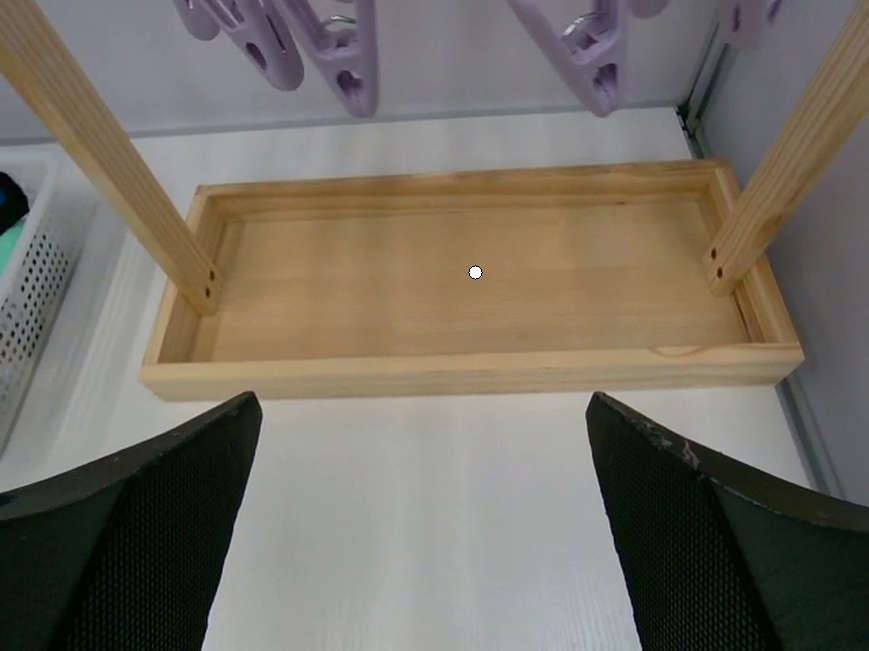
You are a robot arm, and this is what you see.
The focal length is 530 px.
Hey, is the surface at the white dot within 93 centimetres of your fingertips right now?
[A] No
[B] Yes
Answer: [B] Yes
